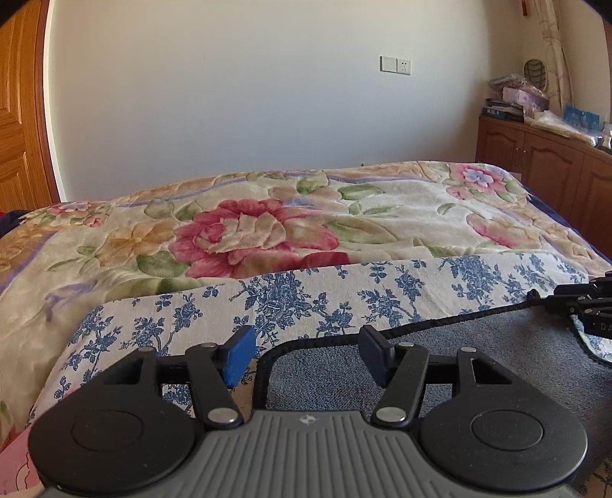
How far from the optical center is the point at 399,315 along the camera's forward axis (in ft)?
0.828

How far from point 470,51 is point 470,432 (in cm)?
190.6

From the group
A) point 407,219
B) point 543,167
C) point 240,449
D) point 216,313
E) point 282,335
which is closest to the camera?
point 240,449

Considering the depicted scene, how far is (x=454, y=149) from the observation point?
4.740ft

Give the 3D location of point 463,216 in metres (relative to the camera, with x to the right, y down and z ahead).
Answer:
(0.299, -0.094, 0.489)

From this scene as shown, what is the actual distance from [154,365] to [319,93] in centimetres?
143.5

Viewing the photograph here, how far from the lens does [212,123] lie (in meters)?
1.215

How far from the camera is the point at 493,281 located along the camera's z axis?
0.953 feet

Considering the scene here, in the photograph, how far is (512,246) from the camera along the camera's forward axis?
1.302 feet

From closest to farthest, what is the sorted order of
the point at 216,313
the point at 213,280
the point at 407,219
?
the point at 216,313
the point at 213,280
the point at 407,219

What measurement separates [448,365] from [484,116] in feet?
5.925

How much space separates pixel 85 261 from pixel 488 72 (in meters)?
2.046

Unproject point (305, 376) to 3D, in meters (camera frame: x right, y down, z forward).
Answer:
(-0.002, 0.076, 0.185)

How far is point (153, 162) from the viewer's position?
1.253 meters

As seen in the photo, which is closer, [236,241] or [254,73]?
[236,241]

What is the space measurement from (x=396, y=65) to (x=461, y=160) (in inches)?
27.58

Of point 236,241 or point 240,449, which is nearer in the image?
point 240,449

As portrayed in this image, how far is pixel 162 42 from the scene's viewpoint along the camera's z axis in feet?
3.032

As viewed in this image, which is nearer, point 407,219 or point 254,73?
point 407,219

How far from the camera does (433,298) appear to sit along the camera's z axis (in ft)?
0.882

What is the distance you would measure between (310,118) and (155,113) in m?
0.787

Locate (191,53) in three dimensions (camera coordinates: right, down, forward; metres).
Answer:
(-0.560, -1.010, 0.997)

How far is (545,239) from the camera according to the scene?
41.8cm
